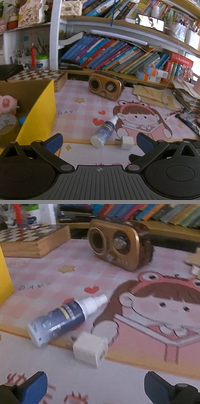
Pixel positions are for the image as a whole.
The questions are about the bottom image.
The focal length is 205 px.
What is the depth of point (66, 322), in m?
0.249
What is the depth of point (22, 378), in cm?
21.9
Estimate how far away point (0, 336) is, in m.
0.273
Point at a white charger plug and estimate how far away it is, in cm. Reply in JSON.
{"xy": [90, 350], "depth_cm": 21.2}
